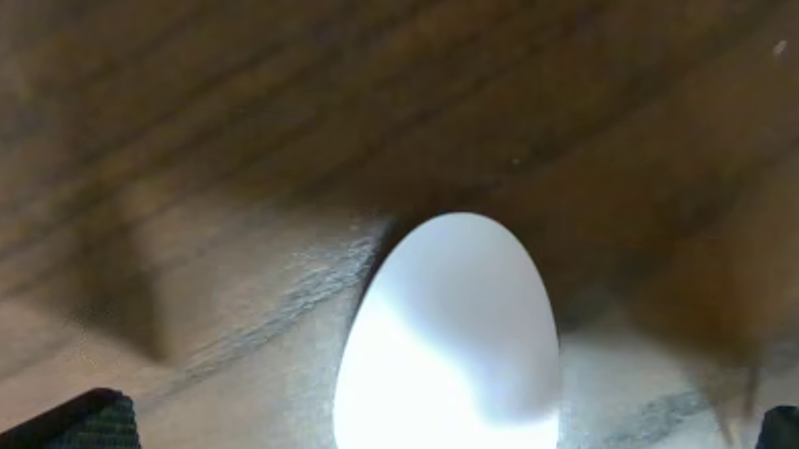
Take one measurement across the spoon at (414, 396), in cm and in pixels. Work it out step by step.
Real span: about 3.4 cm
Edges: (335, 396), (559, 396)
Span in pixels = 559 - 335 = 224 px
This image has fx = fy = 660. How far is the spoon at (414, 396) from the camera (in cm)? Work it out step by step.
Distance = focal length * real span / span in pixels = 660 * 3.4 / 224 = 10.0 cm
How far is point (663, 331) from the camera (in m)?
0.097
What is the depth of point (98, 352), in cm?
10.6
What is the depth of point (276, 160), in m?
0.094
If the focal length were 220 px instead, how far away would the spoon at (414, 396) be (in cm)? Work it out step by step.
Distance = focal length * real span / span in pixels = 220 * 3.4 / 224 = 3.3 cm
